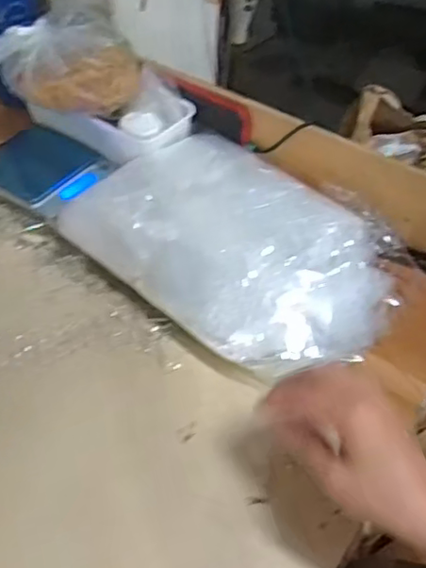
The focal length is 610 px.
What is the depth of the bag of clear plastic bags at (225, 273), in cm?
57.5
